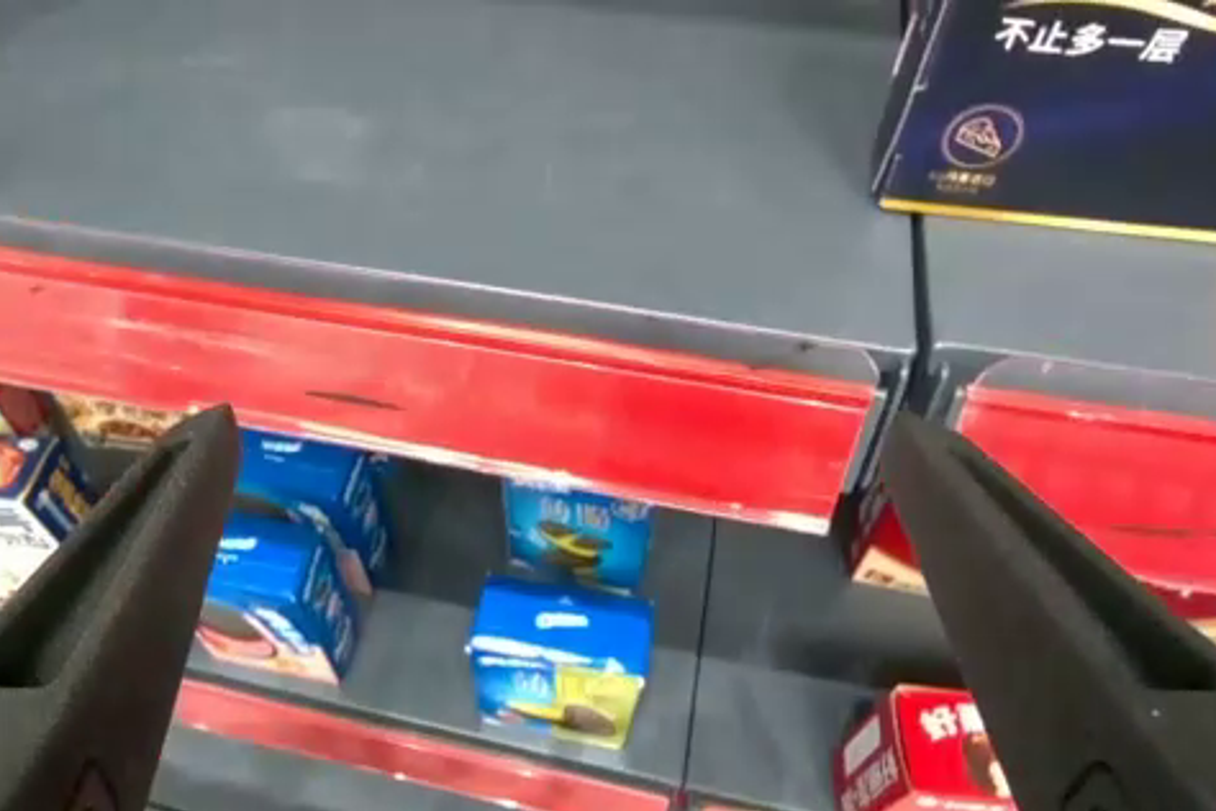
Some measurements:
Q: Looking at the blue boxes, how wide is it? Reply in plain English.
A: Something like 0.101 metres.
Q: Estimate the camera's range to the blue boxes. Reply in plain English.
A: It's roughly 0.477 metres from the lens.
